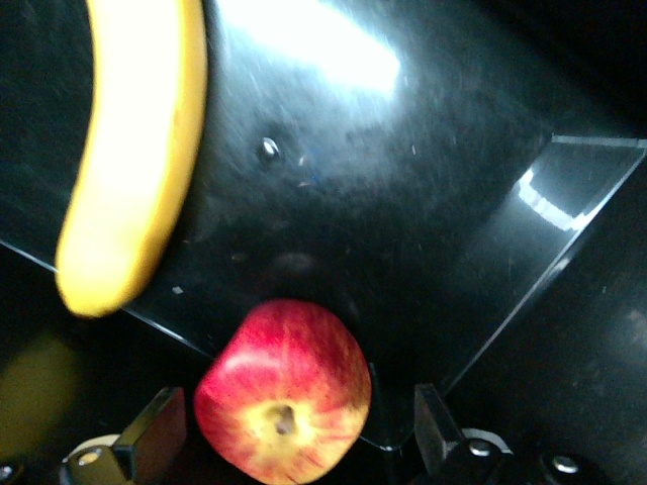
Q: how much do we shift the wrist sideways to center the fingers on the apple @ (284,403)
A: 0.006 metres to the left to line up with the apple @ (284,403).
